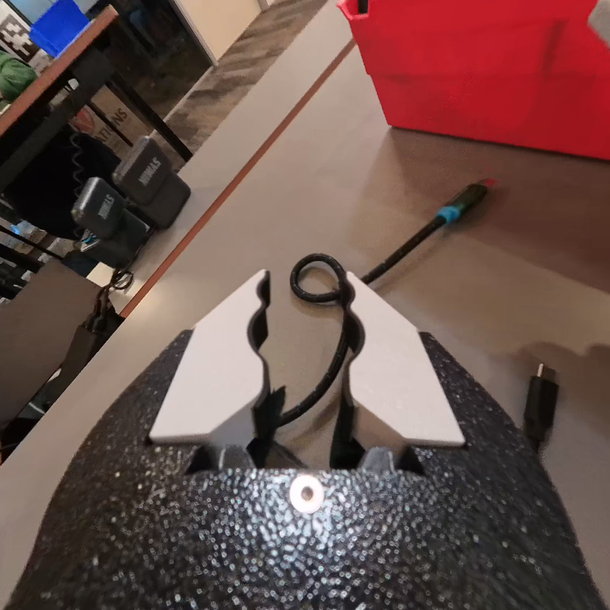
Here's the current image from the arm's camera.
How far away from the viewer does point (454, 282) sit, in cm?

Looks like 18.0 centimetres.

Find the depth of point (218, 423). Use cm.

I'd estimate 6.5 centimetres.

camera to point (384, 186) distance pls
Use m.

It's about 0.242 metres away.

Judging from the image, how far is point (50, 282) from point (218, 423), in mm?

446 millimetres or so.

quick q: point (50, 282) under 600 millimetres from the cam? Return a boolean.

True

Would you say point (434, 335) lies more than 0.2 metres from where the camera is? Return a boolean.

False

